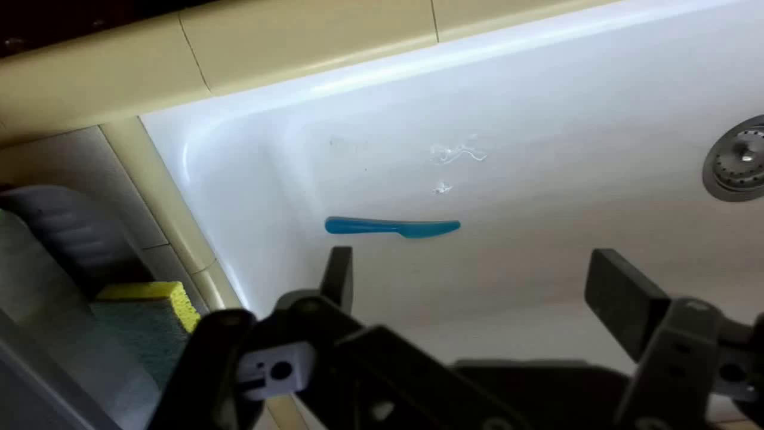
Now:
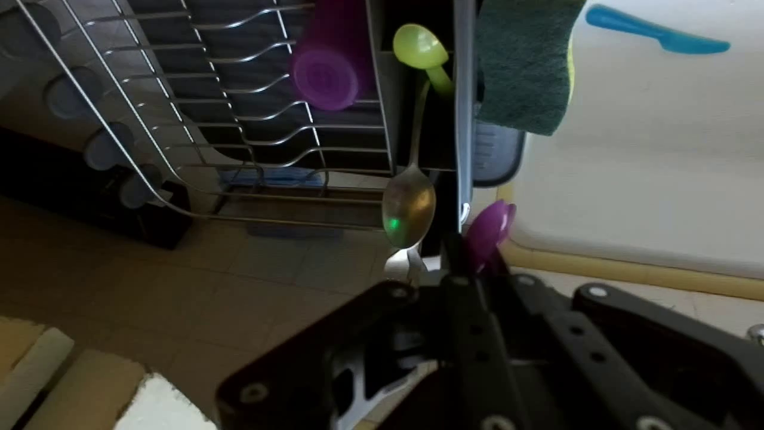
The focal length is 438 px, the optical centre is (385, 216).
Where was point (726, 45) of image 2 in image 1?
[456, 224]
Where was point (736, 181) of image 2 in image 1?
[544, 327]
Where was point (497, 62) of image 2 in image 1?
[143, 351]
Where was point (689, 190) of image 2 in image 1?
[508, 345]
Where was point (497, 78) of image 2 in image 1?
[154, 363]
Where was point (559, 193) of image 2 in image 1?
hidden
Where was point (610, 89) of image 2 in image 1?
[385, 278]
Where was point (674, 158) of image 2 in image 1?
[477, 320]
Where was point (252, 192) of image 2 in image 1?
out of view
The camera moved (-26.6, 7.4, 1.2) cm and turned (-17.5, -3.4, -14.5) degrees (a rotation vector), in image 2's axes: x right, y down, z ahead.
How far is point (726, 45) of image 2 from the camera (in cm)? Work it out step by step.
Match in image 1: (456, 224)
Lens distortion: small
With the camera's turn undone = (456, 224) rotated by (17.5, 3.4, 14.5) degrees = (499, 110)
Shift in x = 499 - 726 = -227 px
Pixels from centre = 499 - 385 = 114 px
Depth = (focal length * move right - pixels from centre * move ahead) / shift = (438 * (-26.6) - 114 * 1.2) / (-227) = (-11650.8 - 136.8) / (-227) = -11787.6 / (-227) = 51.9 cm
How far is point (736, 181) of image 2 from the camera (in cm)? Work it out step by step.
Match in image 1: (544, 327)
Lens distortion: small
With the camera's turn undone = (544, 327) rotated by (17.5, 3.4, 14.5) degrees = (551, 232)
Shift in x = 551 - 736 = -185 px
Pixels from centre = 551 - 385 = 166 px
Depth = (focal length * move right - pixels from centre * move ahead) / shift = (438 * (-26.6) - 166 * 1.2) / (-185) = (-11650.8 - 199.2) / (-185) = -11850 / (-185) = 64.1 cm
